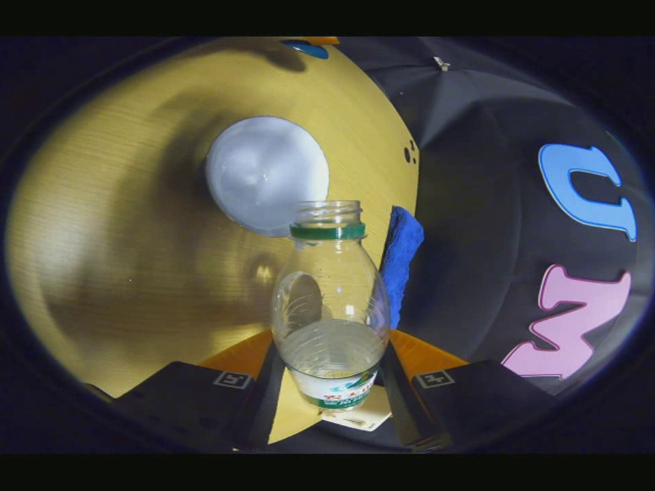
### What is the distance between the camera and the spot at pixel (307, 240)?
(A) 4 inches
(B) 8 inches
A

### Which object lies further away from the lens, the spot at pixel (181, 238) or the spot at pixel (487, 352)?
(A) the spot at pixel (487, 352)
(B) the spot at pixel (181, 238)
A

### Please estimate how far the spot at pixel (307, 240) lies from the spot at pixel (487, 352).
(A) 10 inches
(B) 37 inches
(C) 19 inches
C

